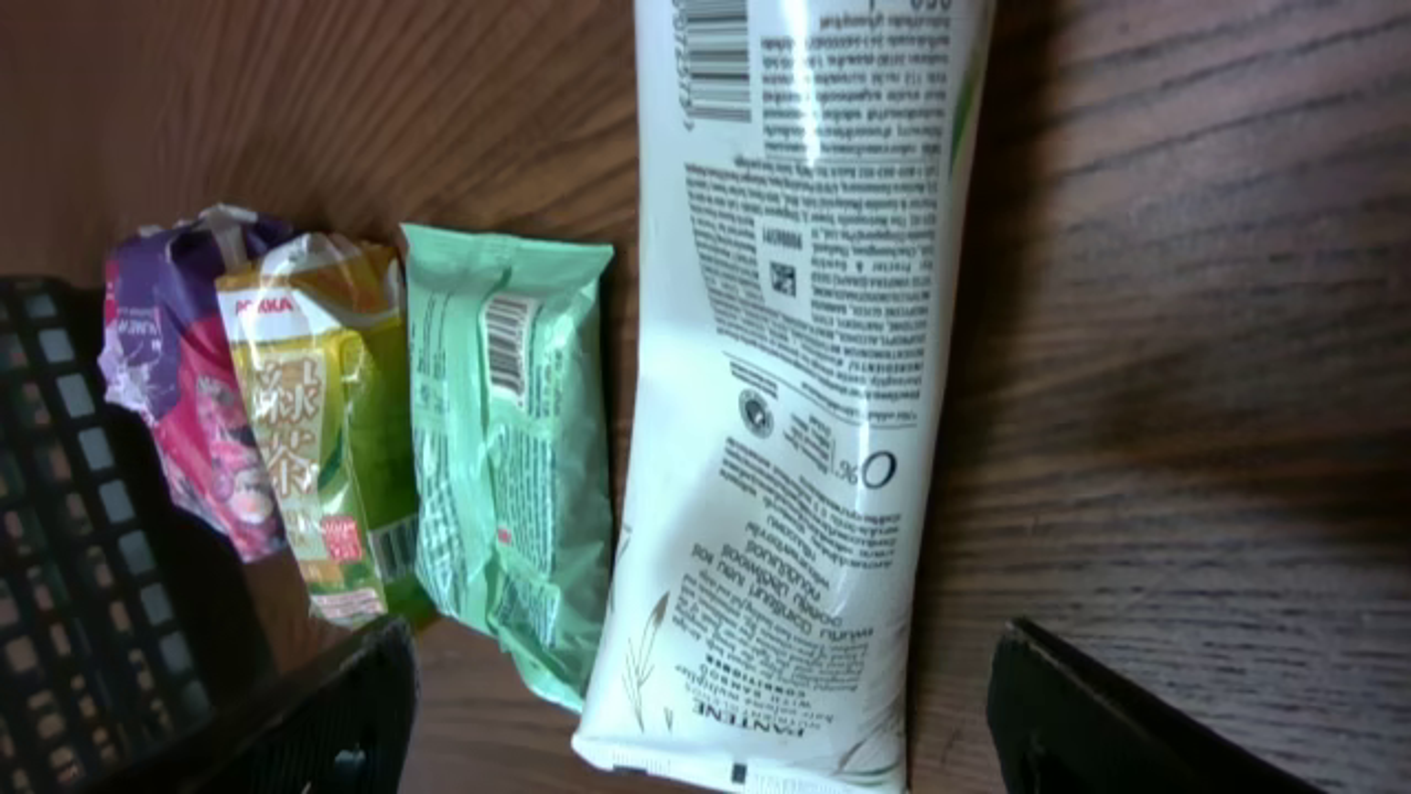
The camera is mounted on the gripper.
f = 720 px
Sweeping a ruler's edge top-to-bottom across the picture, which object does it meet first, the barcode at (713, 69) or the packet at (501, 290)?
the barcode
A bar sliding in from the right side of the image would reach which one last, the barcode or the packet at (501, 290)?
the packet
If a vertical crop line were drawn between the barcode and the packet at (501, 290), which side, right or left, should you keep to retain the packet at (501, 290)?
left
